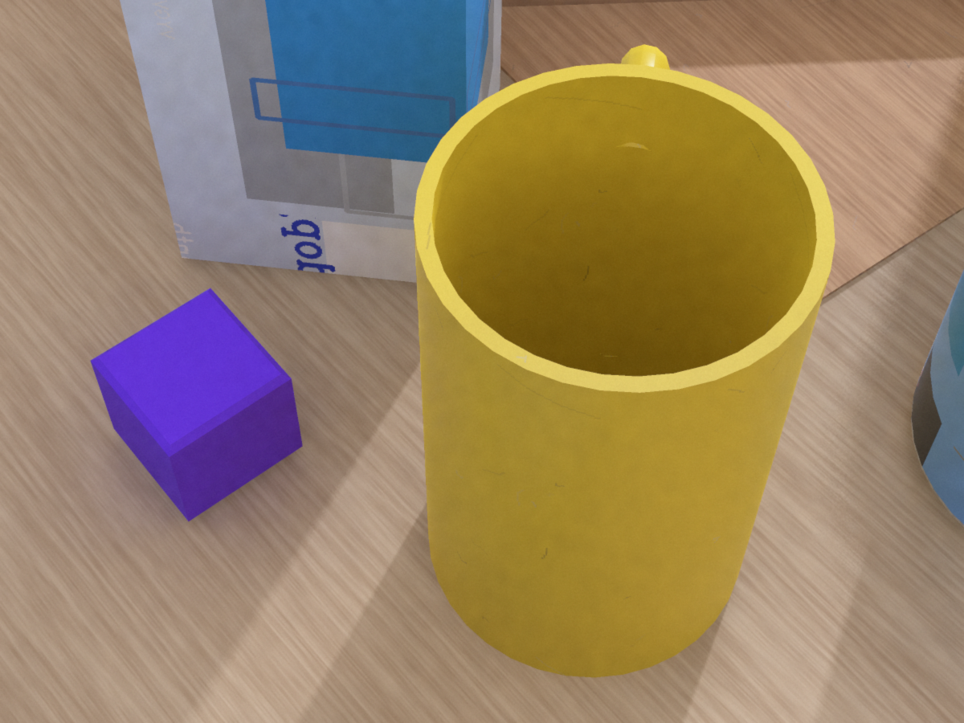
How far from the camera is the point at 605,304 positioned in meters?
0.347

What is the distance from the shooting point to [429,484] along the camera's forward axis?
1.081 feet

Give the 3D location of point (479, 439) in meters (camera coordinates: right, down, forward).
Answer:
(0.000, 0.014, 0.283)

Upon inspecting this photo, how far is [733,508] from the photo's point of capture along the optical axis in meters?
0.301

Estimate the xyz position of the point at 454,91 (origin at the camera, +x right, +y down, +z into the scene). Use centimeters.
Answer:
(-0.6, -5.7, 34.3)

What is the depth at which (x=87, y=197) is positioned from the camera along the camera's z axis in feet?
1.367

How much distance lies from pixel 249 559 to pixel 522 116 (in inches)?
4.93

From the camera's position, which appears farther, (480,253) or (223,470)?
(223,470)

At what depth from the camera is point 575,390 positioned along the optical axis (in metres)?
0.254

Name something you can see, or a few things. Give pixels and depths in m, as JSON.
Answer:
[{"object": "mug", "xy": [609, 281], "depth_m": 0.340}]

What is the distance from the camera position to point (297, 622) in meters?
0.351

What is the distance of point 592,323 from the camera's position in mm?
353

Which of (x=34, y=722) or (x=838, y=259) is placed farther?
(x=838, y=259)

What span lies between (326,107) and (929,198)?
162 mm

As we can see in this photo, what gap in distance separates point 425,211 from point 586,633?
0.101 m

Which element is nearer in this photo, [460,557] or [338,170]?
[460,557]

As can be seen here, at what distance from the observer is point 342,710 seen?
34.0cm

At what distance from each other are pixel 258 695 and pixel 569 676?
0.065m
